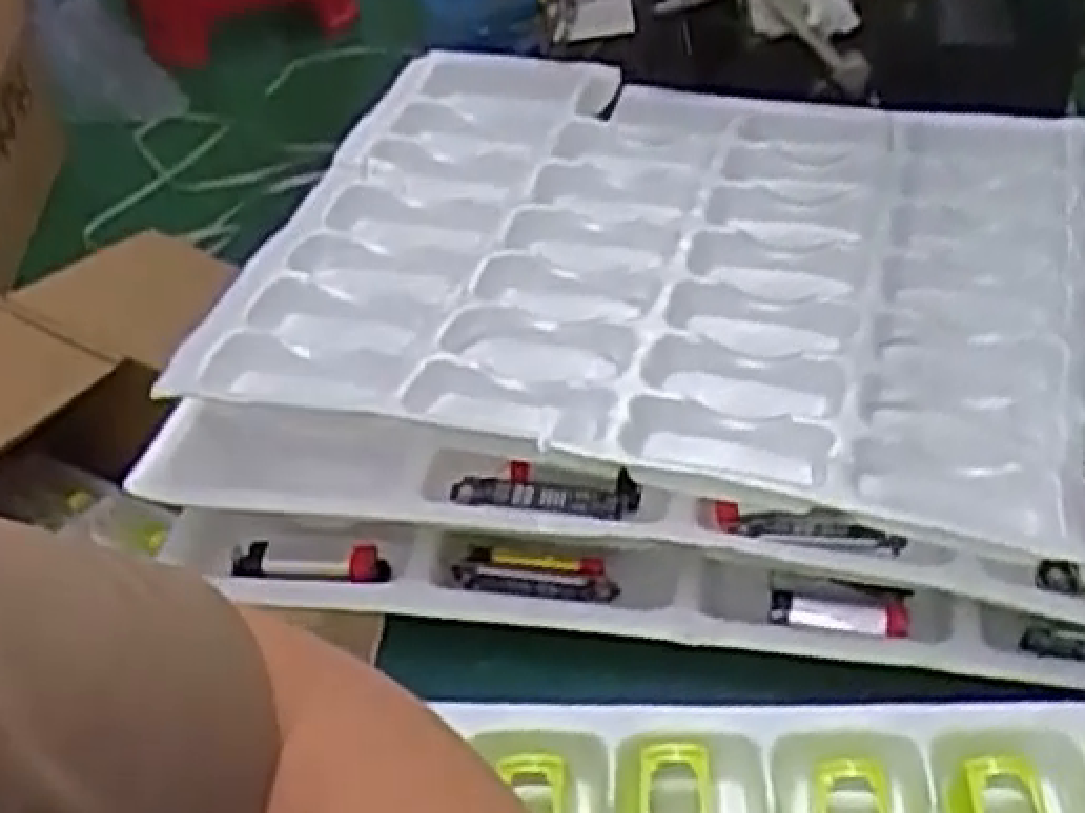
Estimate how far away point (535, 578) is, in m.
0.557
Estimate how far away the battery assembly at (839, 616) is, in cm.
55.5
